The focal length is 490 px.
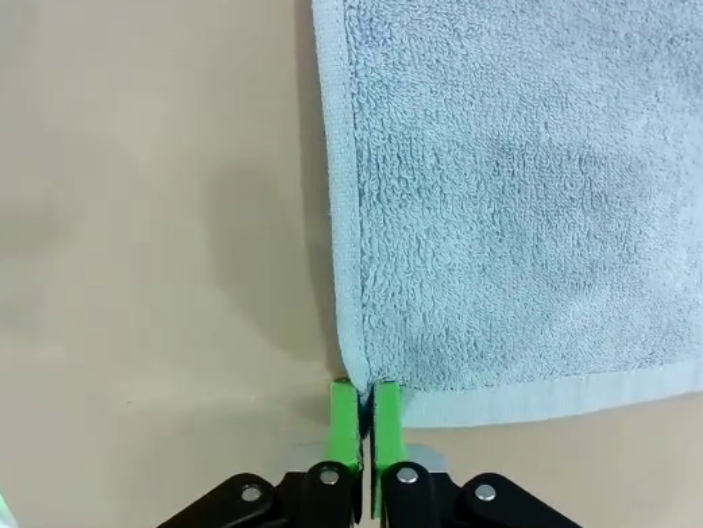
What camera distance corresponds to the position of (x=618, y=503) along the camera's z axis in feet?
0.620

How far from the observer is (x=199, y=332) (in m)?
0.145

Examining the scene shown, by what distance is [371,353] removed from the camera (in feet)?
0.487

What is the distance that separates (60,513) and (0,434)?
0.149ft

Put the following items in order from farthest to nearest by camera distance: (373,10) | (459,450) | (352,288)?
(459,450) > (352,288) > (373,10)

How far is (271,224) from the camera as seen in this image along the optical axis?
0.137m

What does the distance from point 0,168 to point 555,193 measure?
0.564ft

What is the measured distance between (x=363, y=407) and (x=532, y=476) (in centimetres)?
8.4

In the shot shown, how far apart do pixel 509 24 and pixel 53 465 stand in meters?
0.223

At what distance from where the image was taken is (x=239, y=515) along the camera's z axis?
8.9cm

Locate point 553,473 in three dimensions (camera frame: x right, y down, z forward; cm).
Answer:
(8.4, 8.5, 17.7)

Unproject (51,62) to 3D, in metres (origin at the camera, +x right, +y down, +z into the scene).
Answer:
(-0.087, -0.060, 0.116)

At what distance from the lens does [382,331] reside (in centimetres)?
14.7

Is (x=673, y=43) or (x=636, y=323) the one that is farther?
(x=636, y=323)

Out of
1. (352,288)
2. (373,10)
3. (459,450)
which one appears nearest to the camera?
(373,10)

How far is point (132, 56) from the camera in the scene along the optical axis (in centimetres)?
11.8

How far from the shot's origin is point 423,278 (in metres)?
0.145

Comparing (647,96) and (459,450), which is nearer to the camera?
(647,96)

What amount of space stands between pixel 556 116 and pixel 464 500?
4.25 inches

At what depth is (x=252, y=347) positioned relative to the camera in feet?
0.486

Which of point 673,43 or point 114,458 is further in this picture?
point 114,458

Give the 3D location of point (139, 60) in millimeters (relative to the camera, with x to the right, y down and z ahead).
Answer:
(-58, -57, 119)

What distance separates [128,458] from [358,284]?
108 mm
